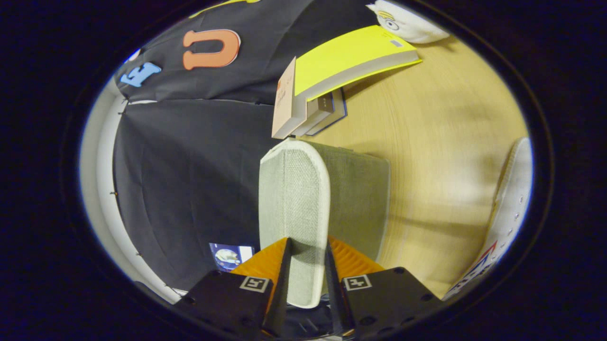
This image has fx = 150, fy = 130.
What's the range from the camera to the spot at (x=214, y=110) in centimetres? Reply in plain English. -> Its depth is about 68.6 cm.
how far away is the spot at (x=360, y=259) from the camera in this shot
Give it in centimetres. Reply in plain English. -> Estimated at 8.7 cm.
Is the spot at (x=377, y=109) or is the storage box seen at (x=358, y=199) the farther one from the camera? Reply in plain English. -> I'd go with the spot at (x=377, y=109).
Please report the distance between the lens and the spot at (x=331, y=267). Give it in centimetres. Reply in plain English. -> The camera is 8.0 cm from the spot at (x=331, y=267).
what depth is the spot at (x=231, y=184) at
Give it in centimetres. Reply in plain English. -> Close to 86.4 cm.
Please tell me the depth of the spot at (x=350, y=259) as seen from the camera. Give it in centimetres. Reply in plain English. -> That's 8.9 cm.
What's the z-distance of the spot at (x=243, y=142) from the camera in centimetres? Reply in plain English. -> It's roughly 81.8 cm from the lens.
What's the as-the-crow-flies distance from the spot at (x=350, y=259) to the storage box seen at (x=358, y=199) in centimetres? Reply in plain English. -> Looks like 9.8 cm.
